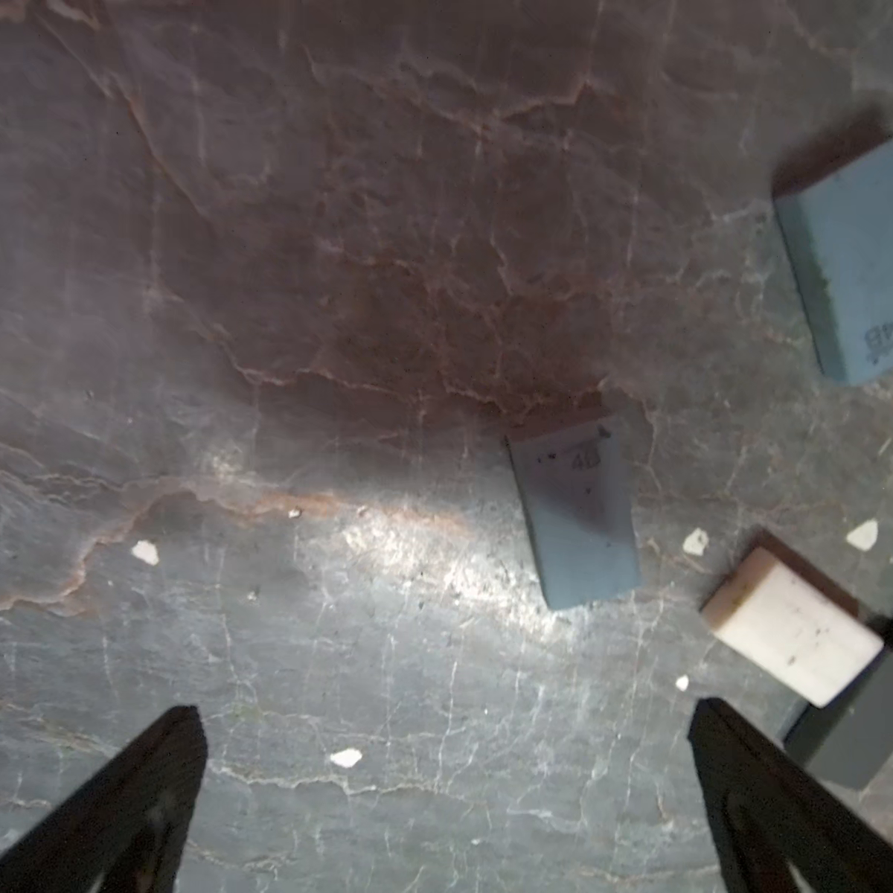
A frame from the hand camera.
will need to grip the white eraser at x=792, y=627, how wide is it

2.5 cm.

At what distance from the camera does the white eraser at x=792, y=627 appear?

13.4 cm.

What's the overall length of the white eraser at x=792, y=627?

4.7 cm.

